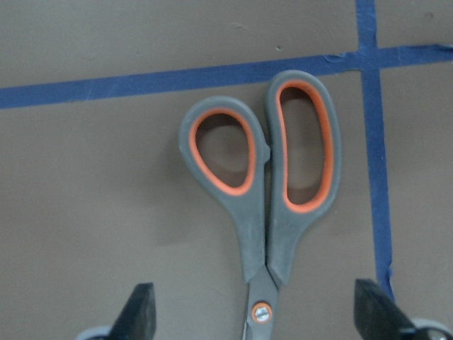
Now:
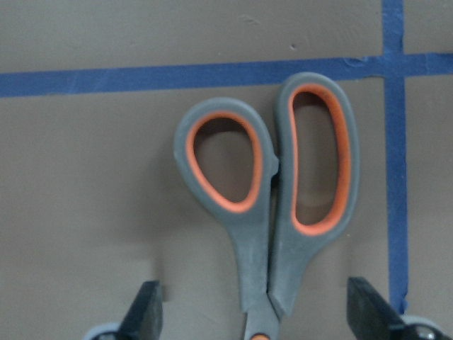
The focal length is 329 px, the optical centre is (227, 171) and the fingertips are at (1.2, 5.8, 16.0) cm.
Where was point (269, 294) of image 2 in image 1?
[267, 265]
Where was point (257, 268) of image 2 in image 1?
[256, 243]
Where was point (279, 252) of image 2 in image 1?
[275, 228]
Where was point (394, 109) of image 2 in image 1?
[371, 98]
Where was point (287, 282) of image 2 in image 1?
[282, 254]
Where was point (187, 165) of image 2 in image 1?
[190, 156]
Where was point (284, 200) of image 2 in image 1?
[276, 183]
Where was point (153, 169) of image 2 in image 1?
[161, 161]
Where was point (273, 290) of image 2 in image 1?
[271, 262]
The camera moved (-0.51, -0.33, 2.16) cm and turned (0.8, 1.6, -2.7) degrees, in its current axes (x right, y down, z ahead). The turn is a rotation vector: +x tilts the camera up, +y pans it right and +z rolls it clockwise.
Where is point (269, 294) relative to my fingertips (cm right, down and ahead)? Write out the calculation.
Same point in image 1: (267, 265)
Lens distortion: small
Corrected for the turn = (267, 265) rotated by (-0.8, -1.6, 2.7) degrees = (253, 271)
Parallax in y = 271 - 294 = -23 px
Pixels from centre = 271 - 171 = 100 px
Depth = (focal length * move down - pixels from centre * move ahead) / parallax = (329 * (-0.33) - 100 * 2.16) / (-23) = (-108.57 - 216) / (-23) = -324.57 / (-23) = 14.1 cm
Right of the camera = (x - centre x) * depth / focal length = (269 - 227) * 14.1 / 329 = 1.8 cm
Down from the camera = (y - centre y) * depth / focal length = (294 - 171) * 14.1 / 329 = 5.3 cm
From the fingertips = (right, down, depth) - fingertips = (1.8, 5.3, 14.1) - (1.2, 5.8, 16.0) = (0.6, -0.5, -1.9) cm
Between the fingers? yes
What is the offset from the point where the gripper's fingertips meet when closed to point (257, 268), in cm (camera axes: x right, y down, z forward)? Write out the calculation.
Same point in image 1: (256, 243)
Lens distortion: small
Corrected for the turn = (256, 243) rotated by (-0.8, -1.6, 2.7) degrees = (243, 249)
Parallax in y = 249 - 268 = -19 px
Pixels from centre = 249 - 171 = 78 px
Depth = (focal length * move down - pixels from centre * move ahead) / parallax = (329 * (-0.33) - 78 * 2.16) / (-19) = (-108.57 - 168.48) / (-19) = -277.05 / (-19) = 14.6 cm
Right of the camera = (x - centre x) * depth / focal length = (257 - 227) * 14.6 / 329 = 1.3 cm
Down from the camera = (y - centre y) * depth / focal length = (268 - 171) * 14.6 / 329 = 4.3 cm
From the fingertips = (right, down, depth) - fingertips = (1.3, 4.3, 14.6) - (1.2, 5.8, 16.0) = (0.1, -1.5, -1.4) cm
Between the fingers? maybe
